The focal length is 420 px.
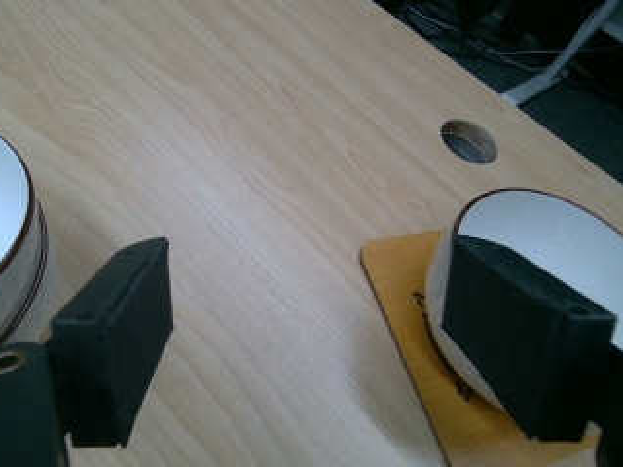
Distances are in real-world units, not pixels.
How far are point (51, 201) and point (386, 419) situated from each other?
0.21 m

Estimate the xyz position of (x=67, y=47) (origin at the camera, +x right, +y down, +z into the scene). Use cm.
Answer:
(-17.8, -13.6, 29.3)

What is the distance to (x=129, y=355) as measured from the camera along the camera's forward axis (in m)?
0.07

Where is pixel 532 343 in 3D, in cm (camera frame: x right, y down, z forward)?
(3.8, 1.9, 7.6)

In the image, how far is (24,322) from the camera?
0.13 m

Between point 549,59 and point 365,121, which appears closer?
point 365,121

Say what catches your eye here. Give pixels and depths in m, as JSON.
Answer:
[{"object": "orange-brown coaster", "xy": [407, 283], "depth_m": 0.258}]

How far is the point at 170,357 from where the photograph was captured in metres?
0.20

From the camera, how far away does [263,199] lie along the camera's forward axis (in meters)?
0.27

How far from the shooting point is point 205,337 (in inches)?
8.26

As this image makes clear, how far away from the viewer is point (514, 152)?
1.185 feet

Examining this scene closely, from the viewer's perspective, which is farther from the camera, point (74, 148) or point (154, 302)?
point (74, 148)

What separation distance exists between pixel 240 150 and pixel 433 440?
0.20m

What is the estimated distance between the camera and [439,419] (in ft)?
0.71

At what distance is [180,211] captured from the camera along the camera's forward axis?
245mm

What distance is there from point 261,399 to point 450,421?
96 mm

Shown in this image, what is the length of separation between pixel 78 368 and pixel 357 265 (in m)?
0.21

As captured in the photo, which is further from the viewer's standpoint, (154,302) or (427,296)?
(427,296)
